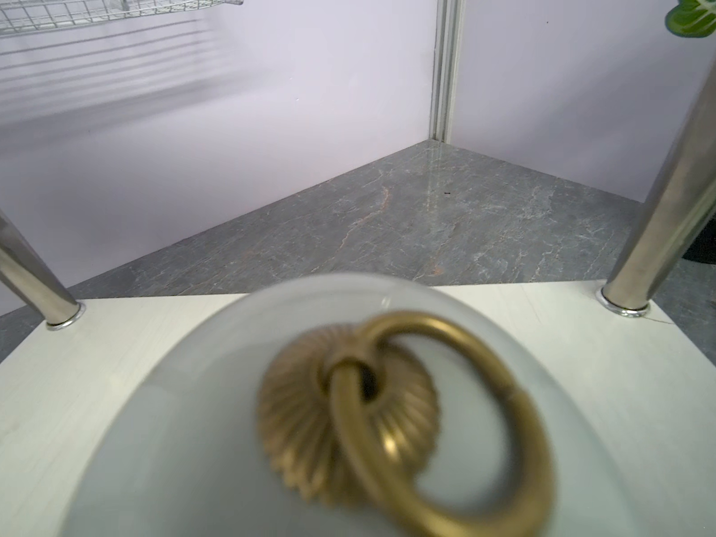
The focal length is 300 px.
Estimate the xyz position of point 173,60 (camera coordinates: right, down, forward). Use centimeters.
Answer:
(-24.7, -26.0, 38.3)

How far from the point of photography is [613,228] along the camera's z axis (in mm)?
406

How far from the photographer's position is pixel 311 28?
47.1 centimetres

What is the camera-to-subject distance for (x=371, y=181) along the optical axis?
1.826ft

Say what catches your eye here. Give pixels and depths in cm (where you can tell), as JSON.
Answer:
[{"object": "floor", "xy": [415, 218], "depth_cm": 45.3}, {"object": "shelf", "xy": [19, 396], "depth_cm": 20.1}, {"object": "pale canister", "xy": [193, 442]}]

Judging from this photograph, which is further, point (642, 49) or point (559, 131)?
point (559, 131)

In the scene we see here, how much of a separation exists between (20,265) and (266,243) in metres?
0.253

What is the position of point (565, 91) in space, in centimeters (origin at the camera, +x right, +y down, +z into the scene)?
(34.0, -27.4, 51.7)

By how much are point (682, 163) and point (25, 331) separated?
24.06 inches

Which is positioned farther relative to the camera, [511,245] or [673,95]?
[673,95]

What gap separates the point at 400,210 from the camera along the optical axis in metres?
0.473

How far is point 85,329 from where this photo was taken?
24.3 centimetres

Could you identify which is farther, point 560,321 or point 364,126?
point 364,126

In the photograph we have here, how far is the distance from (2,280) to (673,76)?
76.7cm

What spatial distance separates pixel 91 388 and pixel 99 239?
0.298m

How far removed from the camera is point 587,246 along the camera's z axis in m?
0.384

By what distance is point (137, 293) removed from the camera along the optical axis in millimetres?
371

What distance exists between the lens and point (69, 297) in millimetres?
251
